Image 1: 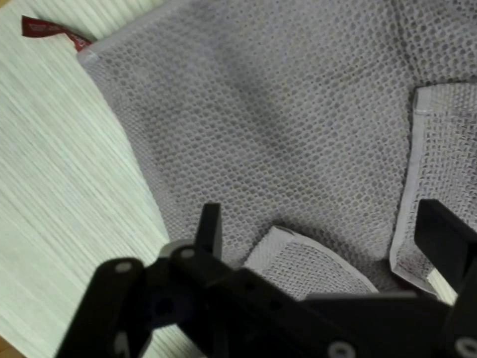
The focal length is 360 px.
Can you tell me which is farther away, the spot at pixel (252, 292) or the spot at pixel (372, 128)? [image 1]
The more distant is the spot at pixel (372, 128).
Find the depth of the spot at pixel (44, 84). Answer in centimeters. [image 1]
The camera is 25 centimeters from the spot at pixel (44, 84).
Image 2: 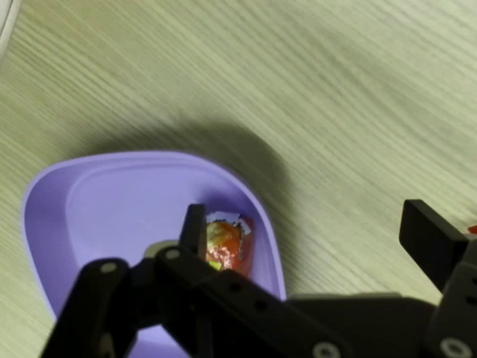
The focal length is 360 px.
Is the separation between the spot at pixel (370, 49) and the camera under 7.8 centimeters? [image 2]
No
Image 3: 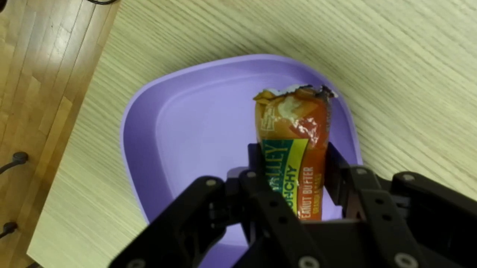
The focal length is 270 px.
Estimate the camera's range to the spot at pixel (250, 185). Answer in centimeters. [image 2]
Looks like 23 centimeters.
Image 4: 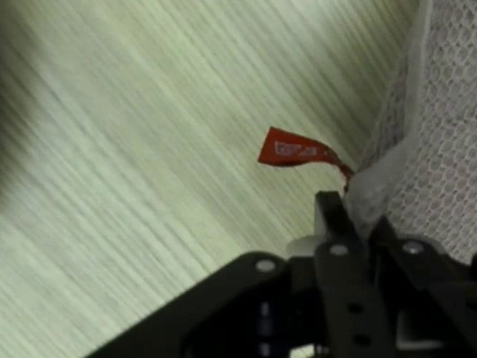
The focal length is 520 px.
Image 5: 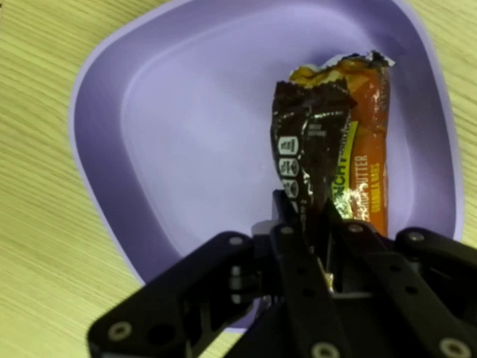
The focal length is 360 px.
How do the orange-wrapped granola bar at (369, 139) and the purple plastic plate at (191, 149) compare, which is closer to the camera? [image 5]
The nearer one is the orange-wrapped granola bar.
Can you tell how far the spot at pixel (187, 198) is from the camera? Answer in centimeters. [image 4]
I'd estimate 22 centimeters.
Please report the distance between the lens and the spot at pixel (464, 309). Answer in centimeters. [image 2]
8 centimeters from the camera.
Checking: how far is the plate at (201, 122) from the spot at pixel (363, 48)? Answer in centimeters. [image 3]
Roughly 13 centimeters.
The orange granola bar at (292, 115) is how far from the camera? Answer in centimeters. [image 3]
Looks like 14 centimeters.
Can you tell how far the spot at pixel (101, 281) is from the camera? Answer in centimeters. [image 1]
Depth: 10 centimeters.
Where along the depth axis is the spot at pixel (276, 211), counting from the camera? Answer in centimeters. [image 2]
23 centimeters or so.
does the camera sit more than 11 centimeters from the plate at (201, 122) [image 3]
Yes
